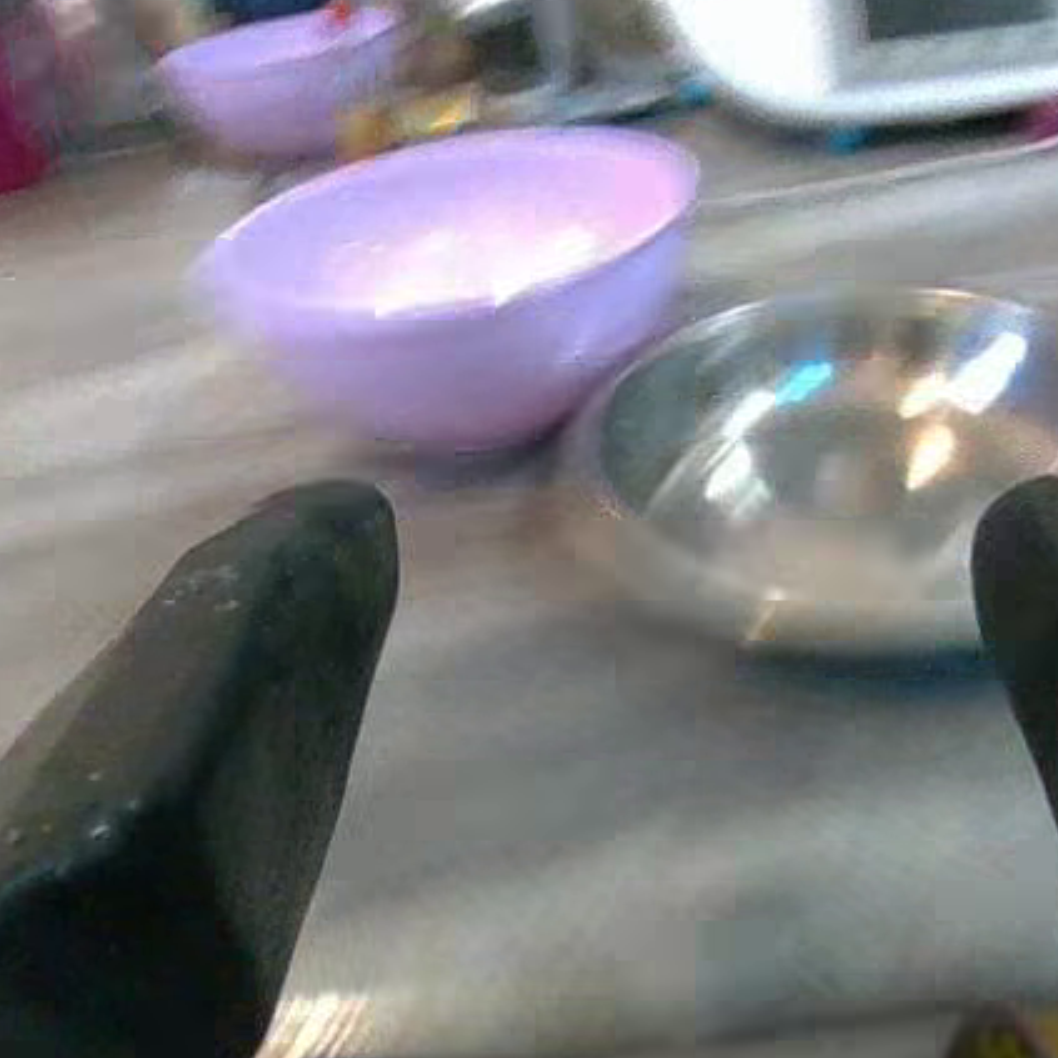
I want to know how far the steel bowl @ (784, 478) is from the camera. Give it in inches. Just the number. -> 10.1
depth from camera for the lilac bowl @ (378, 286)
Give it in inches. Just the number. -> 12.9
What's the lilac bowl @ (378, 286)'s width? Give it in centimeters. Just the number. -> 11.2
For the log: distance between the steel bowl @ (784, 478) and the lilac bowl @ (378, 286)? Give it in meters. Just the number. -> 0.152
